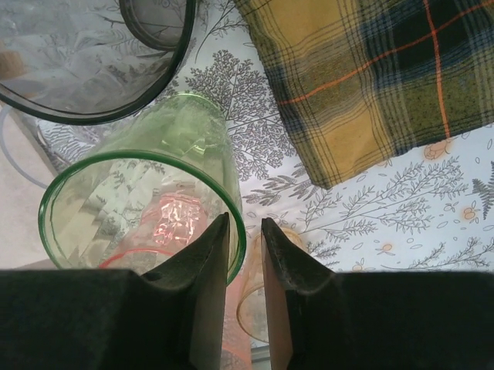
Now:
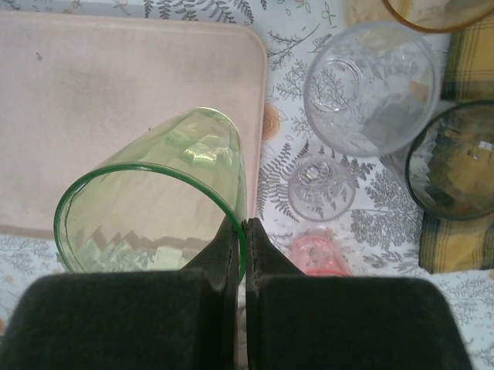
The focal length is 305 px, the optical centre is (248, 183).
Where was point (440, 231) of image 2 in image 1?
[305, 126]
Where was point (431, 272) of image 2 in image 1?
[326, 186]
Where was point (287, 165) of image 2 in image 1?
hidden
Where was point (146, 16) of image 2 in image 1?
out of view
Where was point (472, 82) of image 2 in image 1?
out of view
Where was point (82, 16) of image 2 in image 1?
out of view
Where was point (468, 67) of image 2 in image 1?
out of view
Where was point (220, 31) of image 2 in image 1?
out of view
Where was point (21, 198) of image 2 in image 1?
out of view
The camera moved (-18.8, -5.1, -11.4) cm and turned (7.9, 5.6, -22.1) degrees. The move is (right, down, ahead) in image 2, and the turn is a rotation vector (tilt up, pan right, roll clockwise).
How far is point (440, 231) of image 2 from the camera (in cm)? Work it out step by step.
Match in image 1: (305, 126)
Lens distortion: small
Corrected for the turn = (305, 126) rotated by (-7.9, -5.6, 22.1) degrees = (284, 187)
Shift in x = 284 - 440 = -156 px
Pixels from centre = 284 - 248 = 36 px
Depth = (focal length · move right - pixels from centre · move ahead) / shift = (305 · (-18.8) - 36 · (-11.4)) / (-156) = (-5734 - (-410.4)) / (-156) = -5323.6 / (-156) = 34.1 cm
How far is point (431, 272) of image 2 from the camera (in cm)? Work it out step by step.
Match in image 1: (326, 186)
Lens distortion: small
Corrected for the turn = (326, 186) rotated by (-7.9, -5.6, 22.1) degrees = (282, 250)
Shift in x = 282 - 431 = -149 px
Pixels from centre = 282 - 248 = 34 px
Depth = (focal length · move right - pixels from centre · move ahead) / shift = (305 · (-18.8) - 34 · (-11.4)) / (-149) = (-5734 - (-387.6)) / (-149) = -5346.4 / (-149) = 35.9 cm
